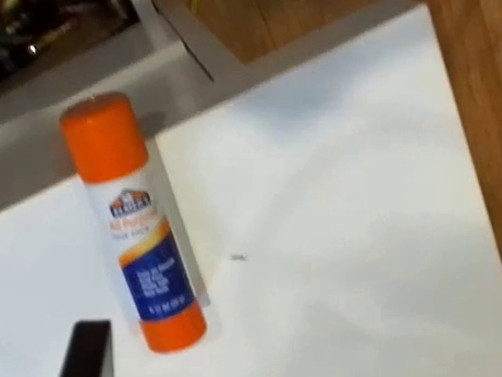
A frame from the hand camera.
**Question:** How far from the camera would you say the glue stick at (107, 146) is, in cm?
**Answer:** 28.9 cm

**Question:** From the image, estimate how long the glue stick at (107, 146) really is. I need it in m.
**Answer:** 0.105 m

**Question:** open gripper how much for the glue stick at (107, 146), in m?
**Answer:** 0.024 m

